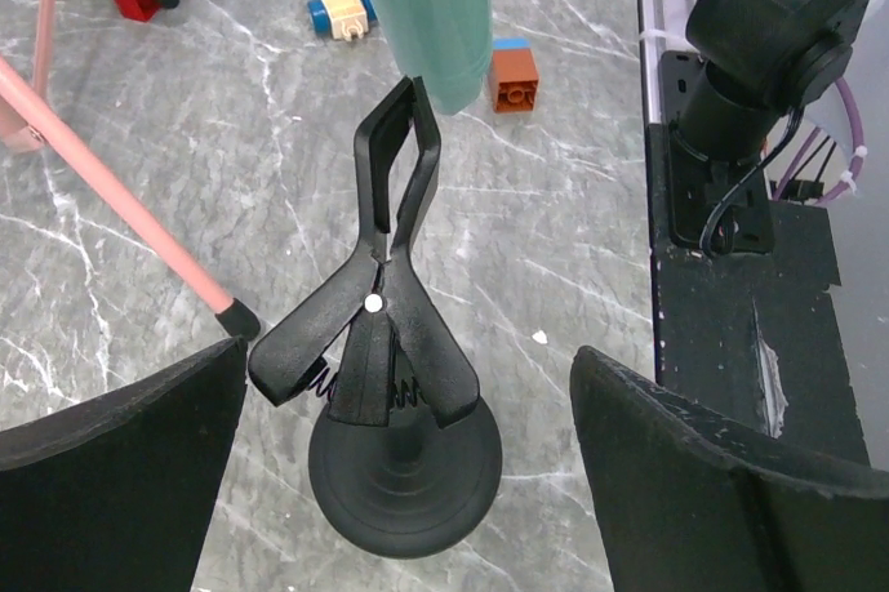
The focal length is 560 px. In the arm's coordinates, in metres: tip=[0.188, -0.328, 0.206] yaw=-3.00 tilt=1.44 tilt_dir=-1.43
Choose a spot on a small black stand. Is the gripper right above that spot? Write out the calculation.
Small black stand: at (405, 448)
Spot straight below the gripper: (406, 355)
Error right in the picture: about -0.012 m
Error up in the picture: about 0.025 m, after correcting for the viewing angle (in raw pixels, the point is below the landing spot)
Picture right, in the arm's axes = (cos(yaw), sin(yaw)) = (cos(-3.00), sin(-3.00)) = (-0.990, -0.141)
Picture up, in the arm's axes = (-sin(yaw), cos(yaw)) = (0.141, -0.990)
Move = error right * picture right + error up * picture up = -0.012 * (-0.990, -0.141) + 0.025 * (0.141, -0.990) = (0.015, -0.023) m
Goal = tip + move = (0.188, -0.328) + (0.015, -0.023) = (0.203, -0.351) m
Length of the move = sqrt(0.015^2 + (-0.023)^2) = 0.027 m
Lined up (within 0.02 m)? 0.027 >= 0.02, so no
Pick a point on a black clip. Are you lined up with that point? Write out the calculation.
Black clip: at (398, 334)
Spot straight below the gripper: (406, 355)
Error right in the picture: about 0.000 m
Error up in the picture: about -0.008 m, after correcting for the viewing angle (in raw pixels, the point is above the landing spot)
Picture right, in the arm's axes = (cos(yaw), sin(yaw)) = (cos(-3.00), sin(-3.00)) = (-0.990, -0.141)
Picture up, in the arm's axes = (-sin(yaw), cos(yaw)) = (0.141, -0.990)
Move = error right * picture right + error up * picture up = 0.000 * (-0.990, -0.141) + (-0.008) * (0.141, -0.990) = (-0.001, 0.008) m
Goal = tip + move = (0.188, -0.328) + (-0.001, 0.008) = (0.187, -0.320) m
Length of the move = sqrt((-0.001)^2 + 0.008^2) = 0.008 m
Lined up (within 0.02 m)? 0.008 < 0.02, so yes
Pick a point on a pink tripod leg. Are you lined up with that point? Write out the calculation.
Pink tripod leg: at (102, 182)
Spot straight below the gripper: (406, 355)
Error right in the picture: about -0.170 m
Error up in the picture: about 0.135 m
Picture right, in the arm's axes = (cos(yaw), sin(yaw)) = (cos(-3.00), sin(-3.00)) = (-0.990, -0.141)
Picture up, in the arm's axes = (-sin(yaw), cos(yaw)) = (0.141, -0.990)
Move = error right * picture right + error up * picture up = -0.170 * (-0.990, -0.141) + 0.135 * (0.141, -0.990) = (0.187, -0.110) m
Goal = tip + move = (0.188, -0.328) + (0.187, -0.110) = (0.375, -0.438) m
Length of the move = sqrt(0.187^2 + (-0.110)^2) = 0.217 m
Lined up (within 0.02 m)? 0.217 >= 0.02, so no
